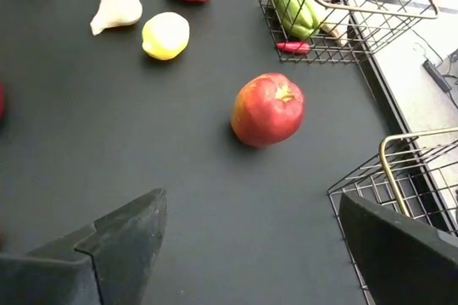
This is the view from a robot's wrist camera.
Please identify whether the red pepper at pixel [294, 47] or the yellow lemon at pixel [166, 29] is closer to the gripper's fingertips.
The yellow lemon
Is the end effector positioned to the right of the basket at pixel [340, 39]? Return a boolean.
False
From the camera's view, to reach the ribbed green vegetable, which way must the yellow lemon travel horizontally?
Right
